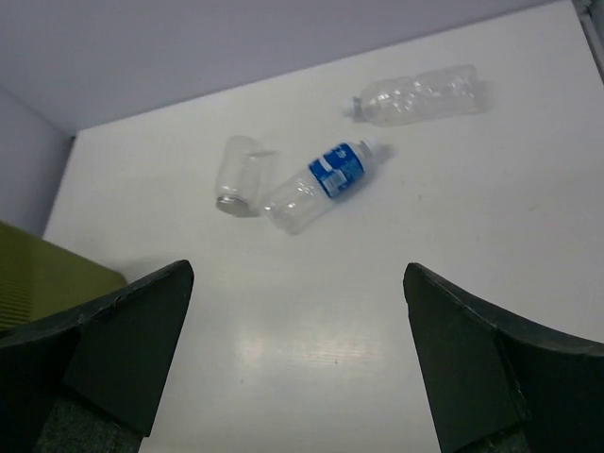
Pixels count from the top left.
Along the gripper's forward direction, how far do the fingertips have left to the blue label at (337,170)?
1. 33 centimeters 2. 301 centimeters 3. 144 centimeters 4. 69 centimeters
1.
